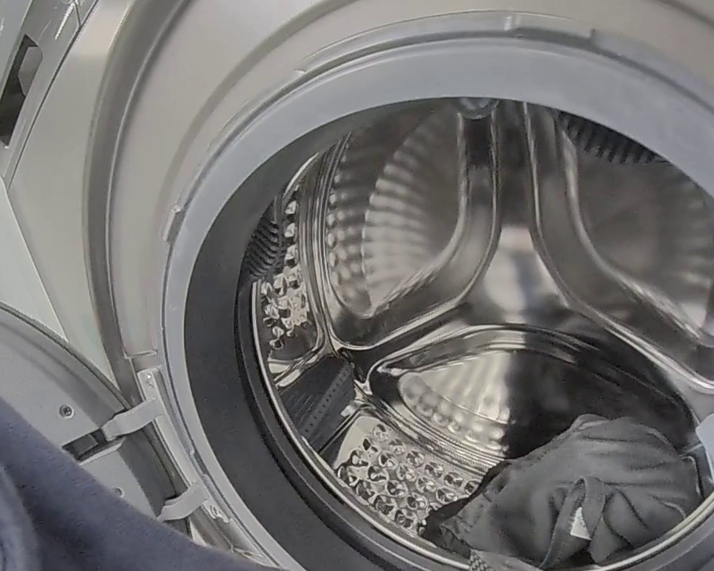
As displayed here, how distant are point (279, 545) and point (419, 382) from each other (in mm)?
309

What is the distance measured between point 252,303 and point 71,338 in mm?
176

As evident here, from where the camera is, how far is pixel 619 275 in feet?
1.15

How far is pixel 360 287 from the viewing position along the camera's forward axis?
507 millimetres

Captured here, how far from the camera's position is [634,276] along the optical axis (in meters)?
0.35

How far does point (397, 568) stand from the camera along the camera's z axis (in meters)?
0.27

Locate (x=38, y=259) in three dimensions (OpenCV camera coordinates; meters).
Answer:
(-0.262, -0.031, 0.277)

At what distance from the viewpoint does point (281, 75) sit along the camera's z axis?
0.14 meters

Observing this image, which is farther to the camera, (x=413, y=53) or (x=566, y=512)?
(x=566, y=512)

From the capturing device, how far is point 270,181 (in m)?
0.17

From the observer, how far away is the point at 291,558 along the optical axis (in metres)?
0.23

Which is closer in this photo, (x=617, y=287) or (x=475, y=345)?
(x=617, y=287)

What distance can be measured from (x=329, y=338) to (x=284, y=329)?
71 millimetres

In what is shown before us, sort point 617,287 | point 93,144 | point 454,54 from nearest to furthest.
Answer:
point 454,54
point 93,144
point 617,287

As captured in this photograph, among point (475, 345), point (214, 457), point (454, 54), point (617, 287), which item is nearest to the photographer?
point (454, 54)

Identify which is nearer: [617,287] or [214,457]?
[214,457]

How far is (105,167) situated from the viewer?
198mm

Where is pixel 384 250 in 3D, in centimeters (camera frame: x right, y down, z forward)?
(3.2, -4.0, 47.3)

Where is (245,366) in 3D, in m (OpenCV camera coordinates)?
(-0.078, 0.057, 0.277)

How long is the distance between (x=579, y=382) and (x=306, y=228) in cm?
35.9

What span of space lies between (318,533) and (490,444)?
0.31 metres

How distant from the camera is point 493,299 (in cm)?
41.7

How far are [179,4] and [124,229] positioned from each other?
0.419ft
